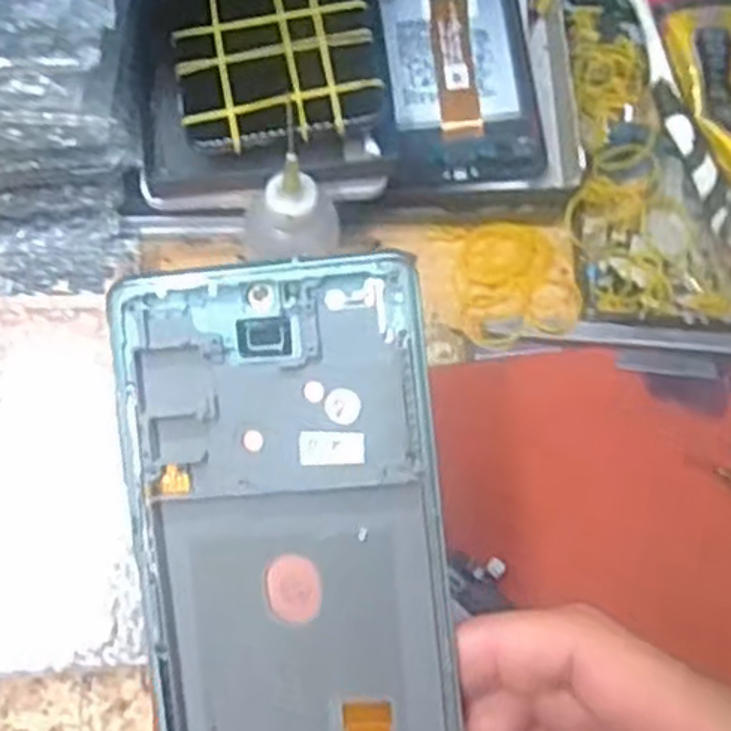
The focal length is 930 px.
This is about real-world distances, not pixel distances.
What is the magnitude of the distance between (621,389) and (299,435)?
8.14 inches

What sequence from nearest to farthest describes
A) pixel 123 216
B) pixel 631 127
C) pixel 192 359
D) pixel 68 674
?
pixel 192 359
pixel 68 674
pixel 123 216
pixel 631 127

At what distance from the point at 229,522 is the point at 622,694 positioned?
0.318 ft

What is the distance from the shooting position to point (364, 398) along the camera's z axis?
225 mm

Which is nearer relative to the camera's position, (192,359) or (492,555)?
(192,359)

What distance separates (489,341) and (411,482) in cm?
18.4

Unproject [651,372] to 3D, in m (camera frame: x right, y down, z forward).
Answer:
(0.115, 0.002, 0.399)

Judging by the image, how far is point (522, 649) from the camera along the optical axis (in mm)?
234

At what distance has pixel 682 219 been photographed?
1.393 feet

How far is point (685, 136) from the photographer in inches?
16.49

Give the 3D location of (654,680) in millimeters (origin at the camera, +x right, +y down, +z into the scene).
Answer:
(63, 70, 225)

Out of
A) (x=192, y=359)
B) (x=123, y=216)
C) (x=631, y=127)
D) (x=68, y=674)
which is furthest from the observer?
(x=631, y=127)

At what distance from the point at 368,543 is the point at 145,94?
0.722 feet

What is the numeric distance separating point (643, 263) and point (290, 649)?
25.1 centimetres

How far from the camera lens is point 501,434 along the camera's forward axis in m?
0.388

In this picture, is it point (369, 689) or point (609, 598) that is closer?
point (369, 689)

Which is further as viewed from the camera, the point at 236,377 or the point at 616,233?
the point at 616,233

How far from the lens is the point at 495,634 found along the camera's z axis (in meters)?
0.236

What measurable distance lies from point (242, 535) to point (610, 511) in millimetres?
190

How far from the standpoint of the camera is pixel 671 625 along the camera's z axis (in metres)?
0.361

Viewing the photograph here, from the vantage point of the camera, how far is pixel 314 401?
0.225m

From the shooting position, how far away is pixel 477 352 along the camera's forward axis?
0.401 m

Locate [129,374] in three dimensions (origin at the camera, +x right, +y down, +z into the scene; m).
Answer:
(-0.057, 0.002, 0.221)
